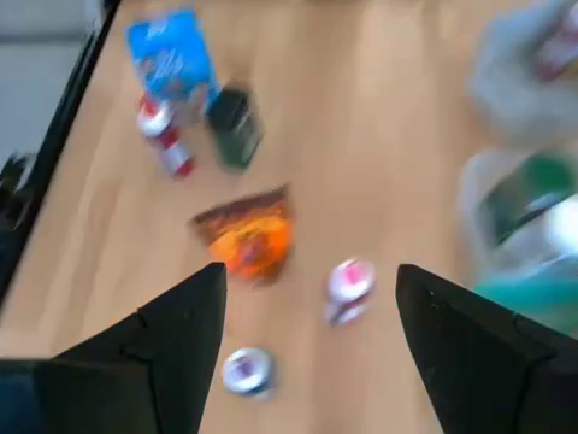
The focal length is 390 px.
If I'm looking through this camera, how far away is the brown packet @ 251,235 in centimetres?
That's 33.4 centimeters.
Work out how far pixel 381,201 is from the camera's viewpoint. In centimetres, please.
The depth is 43.2 centimeters.
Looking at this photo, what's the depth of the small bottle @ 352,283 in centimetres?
Its depth is about 29.2 centimeters.
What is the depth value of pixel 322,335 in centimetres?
Roughly 37.4 centimeters from the viewpoint.
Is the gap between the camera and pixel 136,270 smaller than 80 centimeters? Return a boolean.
True
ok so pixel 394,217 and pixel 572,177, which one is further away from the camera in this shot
It would be pixel 394,217.
